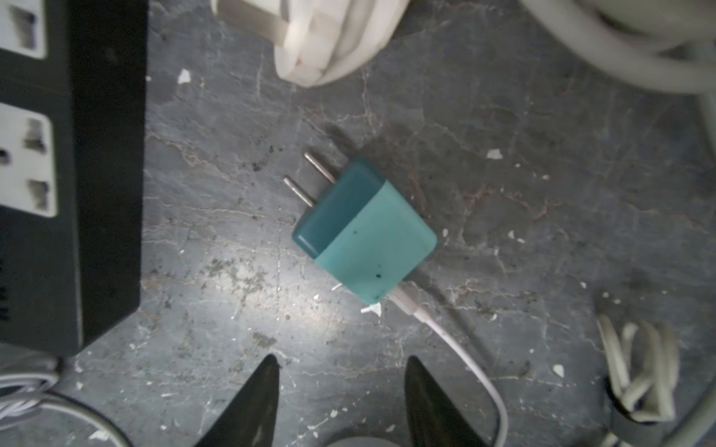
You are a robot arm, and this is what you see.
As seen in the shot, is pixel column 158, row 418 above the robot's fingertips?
nope

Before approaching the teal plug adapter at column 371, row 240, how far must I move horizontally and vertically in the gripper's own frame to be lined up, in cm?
1 to the right, then 4 up

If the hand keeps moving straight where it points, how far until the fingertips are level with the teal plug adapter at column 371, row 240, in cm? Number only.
2

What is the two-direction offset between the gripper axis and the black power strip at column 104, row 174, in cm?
10 to the left, then 6 up

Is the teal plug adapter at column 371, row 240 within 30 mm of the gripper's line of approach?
nope

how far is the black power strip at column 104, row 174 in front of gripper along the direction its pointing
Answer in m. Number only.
0.03

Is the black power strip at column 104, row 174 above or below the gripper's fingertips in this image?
above

